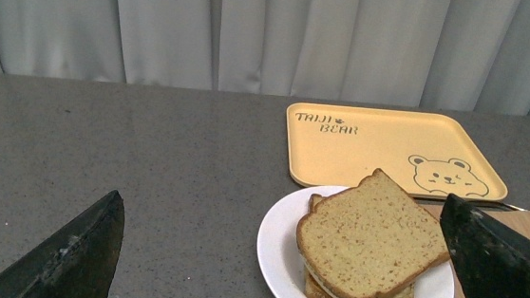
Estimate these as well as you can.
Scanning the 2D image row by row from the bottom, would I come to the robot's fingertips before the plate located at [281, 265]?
No.

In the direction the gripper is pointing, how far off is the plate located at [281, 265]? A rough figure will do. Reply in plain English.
Along the tool axis, the plate located at [281, 265] sits beyond the tool tip by 192 mm.

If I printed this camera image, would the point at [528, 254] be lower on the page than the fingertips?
Yes.

